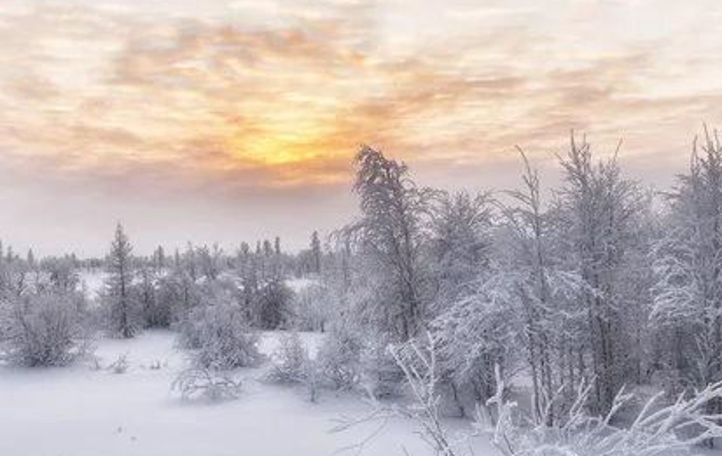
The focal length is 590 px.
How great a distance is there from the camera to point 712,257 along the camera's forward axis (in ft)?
54.6

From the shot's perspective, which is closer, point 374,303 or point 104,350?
point 374,303

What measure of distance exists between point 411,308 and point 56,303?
1565cm

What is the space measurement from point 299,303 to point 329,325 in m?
25.3

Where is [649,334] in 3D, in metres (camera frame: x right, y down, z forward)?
(8.80, 3.30, 19.13)

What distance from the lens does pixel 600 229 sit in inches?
709

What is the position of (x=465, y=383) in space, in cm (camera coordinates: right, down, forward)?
(326, 491, 1897)

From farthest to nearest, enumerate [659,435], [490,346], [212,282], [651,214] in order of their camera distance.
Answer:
[212,282] > [651,214] > [490,346] > [659,435]

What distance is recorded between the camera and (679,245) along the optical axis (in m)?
17.1

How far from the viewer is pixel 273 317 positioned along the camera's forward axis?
49.1 metres

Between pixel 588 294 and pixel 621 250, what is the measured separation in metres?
1.88

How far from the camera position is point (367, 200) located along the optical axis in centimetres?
2093

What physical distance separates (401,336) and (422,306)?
4.05 ft

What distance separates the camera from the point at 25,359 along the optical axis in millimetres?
23899

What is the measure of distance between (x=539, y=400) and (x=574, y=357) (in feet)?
18.8

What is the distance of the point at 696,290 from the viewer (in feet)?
54.3

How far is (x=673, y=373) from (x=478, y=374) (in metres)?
5.27

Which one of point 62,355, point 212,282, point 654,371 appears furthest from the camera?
point 212,282

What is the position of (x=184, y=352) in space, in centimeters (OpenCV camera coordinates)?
(-913, 642, 2966)

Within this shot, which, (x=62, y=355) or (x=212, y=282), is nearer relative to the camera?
(x=62, y=355)

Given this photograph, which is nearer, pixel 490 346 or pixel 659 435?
pixel 659 435

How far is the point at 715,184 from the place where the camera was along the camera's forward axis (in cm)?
1702

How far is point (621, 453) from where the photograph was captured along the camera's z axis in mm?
8001
